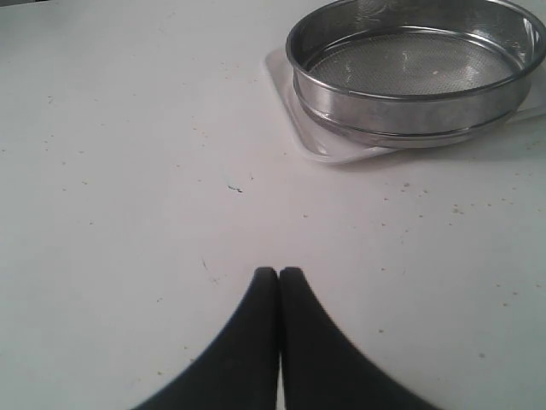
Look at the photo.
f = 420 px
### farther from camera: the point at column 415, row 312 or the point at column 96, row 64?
point at column 96, row 64

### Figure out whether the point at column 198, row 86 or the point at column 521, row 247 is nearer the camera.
point at column 521, row 247

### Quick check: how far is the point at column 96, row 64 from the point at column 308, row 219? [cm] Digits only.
35.2

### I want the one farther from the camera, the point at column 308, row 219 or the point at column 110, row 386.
point at column 308, row 219

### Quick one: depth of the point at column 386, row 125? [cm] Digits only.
30.6

